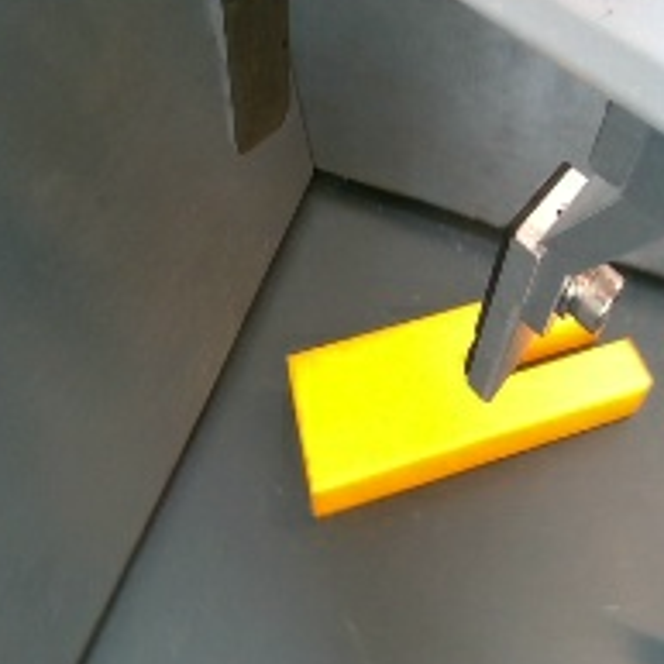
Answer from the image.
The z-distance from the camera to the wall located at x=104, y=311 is 0.22 m.
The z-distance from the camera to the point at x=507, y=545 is 0.22 m.
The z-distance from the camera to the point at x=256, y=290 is 0.27 m.
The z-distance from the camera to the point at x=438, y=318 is 0.25 m.
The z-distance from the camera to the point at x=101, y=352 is 0.21 m.
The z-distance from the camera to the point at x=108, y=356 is 0.22 m.
